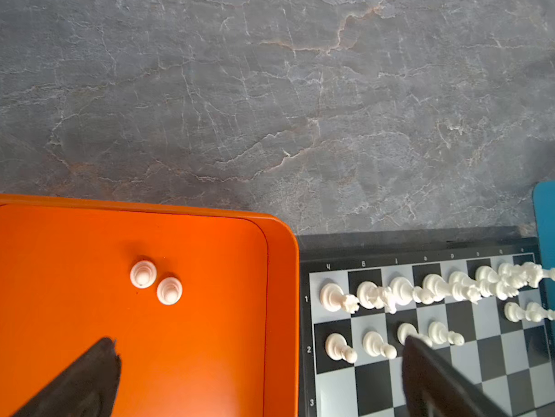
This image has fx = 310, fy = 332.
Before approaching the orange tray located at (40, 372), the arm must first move five inches left and three inches down.
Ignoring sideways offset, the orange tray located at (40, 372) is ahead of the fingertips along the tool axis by two inches.
